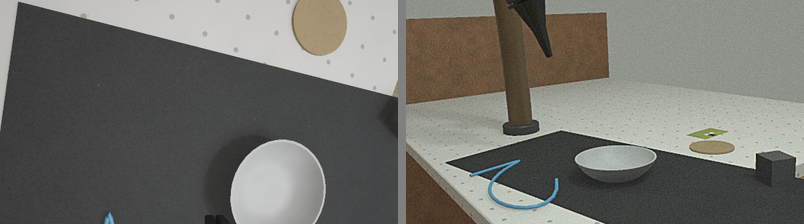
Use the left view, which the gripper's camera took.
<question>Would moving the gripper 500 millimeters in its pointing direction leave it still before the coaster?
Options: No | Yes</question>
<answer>No</answer>
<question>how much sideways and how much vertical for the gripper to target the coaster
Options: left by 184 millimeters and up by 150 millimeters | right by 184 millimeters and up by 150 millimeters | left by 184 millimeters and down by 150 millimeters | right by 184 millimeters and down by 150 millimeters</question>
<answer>right by 184 millimeters and up by 150 millimeters</answer>
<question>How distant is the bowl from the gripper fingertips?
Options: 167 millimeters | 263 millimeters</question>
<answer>263 millimeters</answer>
